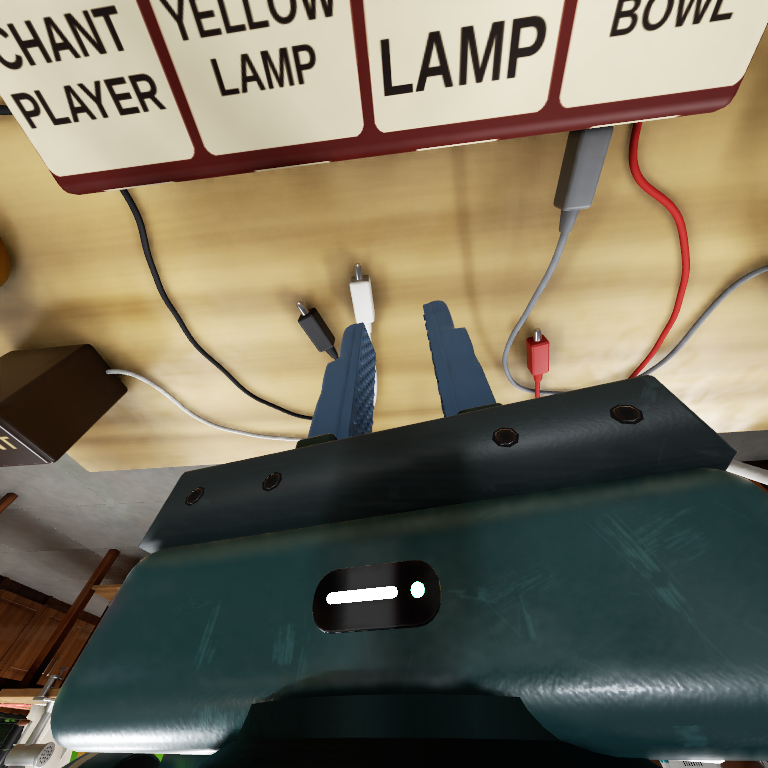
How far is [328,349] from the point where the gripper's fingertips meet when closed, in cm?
9.3

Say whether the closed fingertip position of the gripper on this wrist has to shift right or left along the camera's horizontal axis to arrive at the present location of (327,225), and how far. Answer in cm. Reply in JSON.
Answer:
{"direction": "left", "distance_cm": 4.1}

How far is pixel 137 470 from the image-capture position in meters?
1.692

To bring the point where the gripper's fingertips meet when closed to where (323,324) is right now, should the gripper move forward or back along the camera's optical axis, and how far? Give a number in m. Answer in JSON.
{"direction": "forward", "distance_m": 0.071}

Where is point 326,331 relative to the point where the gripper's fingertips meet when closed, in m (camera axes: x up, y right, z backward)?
(0.012, -0.049, -0.071)

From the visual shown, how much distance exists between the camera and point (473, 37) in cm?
9.0

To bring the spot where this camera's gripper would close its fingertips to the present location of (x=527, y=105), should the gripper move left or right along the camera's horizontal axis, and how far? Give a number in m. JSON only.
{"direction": "right", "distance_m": 0.040}

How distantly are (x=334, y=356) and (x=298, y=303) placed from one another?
4.7cm

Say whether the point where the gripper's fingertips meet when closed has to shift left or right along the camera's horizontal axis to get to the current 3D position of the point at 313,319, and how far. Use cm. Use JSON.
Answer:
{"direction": "left", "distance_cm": 5.6}

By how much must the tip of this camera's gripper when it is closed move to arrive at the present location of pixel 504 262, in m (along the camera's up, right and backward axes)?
(0.053, 0.072, -0.048)

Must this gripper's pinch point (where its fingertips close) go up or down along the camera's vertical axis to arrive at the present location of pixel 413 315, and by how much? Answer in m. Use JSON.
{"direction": "up", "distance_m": 0.024}

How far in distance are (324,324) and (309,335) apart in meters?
0.014

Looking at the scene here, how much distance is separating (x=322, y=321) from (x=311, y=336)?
1.4cm

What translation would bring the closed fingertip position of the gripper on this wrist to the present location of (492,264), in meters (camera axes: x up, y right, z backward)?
(0.052, 0.064, -0.049)

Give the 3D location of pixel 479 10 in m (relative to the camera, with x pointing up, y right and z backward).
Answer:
(0.106, 0.027, -0.087)

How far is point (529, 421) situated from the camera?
59mm

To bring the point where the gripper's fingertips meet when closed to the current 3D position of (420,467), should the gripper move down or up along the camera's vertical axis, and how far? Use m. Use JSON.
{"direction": "down", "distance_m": 0.042}

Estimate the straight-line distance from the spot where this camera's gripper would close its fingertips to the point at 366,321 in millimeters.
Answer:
67

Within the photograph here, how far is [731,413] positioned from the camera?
0.931 feet

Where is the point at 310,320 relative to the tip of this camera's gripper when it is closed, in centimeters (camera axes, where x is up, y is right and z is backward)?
(1.8, -5.8, -6.1)
